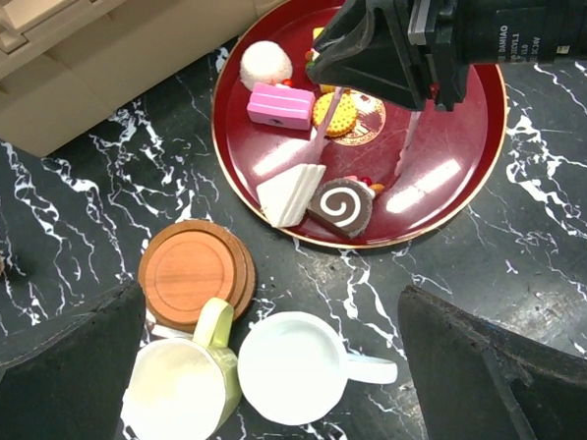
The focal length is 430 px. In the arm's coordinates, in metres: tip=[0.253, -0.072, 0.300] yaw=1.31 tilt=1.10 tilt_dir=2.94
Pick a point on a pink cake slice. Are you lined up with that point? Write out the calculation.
Pink cake slice: at (279, 107)
Going straight down, the gripper lands at: (300, 314)
Offset right in the image ≈ -0.022 m
Offset up in the image ≈ 0.215 m
Image right, in the arm's axes = (cos(yaw), sin(yaw)) = (cos(1.31), sin(1.31)) = (0.258, 0.966)
Image up, in the arm's axes = (-sin(yaw), cos(yaw)) = (-0.966, 0.258)
Move = offset right × image right + offset up × image up = -0.022 × (0.258, 0.966) + 0.215 × (-0.966, 0.258) = (-0.213, 0.034) m
New position = tip + move = (0.253, -0.072) + (-0.213, 0.034) = (0.040, -0.038) m
Distance to move = √((-0.213)² + 0.034²) = 0.216 m
Lined up (within 0.02 m)? 0.216 ≥ 0.02, so no
